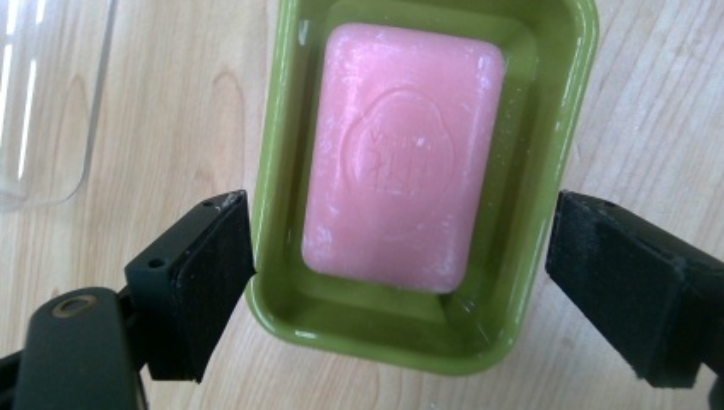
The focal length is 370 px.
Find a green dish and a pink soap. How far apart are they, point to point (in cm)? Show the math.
Green dish: pixel (441, 333), depth: about 12.6 cm
Pink soap: pixel (410, 81), depth: about 10.0 cm
Offset across the image: about 7.9 cm
Depth offset = 12.6 - 10.0 = 2.6 cm
Straight-line distance = sqrt(offset across the image^2 + depth offset^2) = sqrt(7.9^2 + 2.6^2) = 8.3 cm
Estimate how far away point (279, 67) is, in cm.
10.8
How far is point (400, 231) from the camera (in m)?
0.108
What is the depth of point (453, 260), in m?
0.110
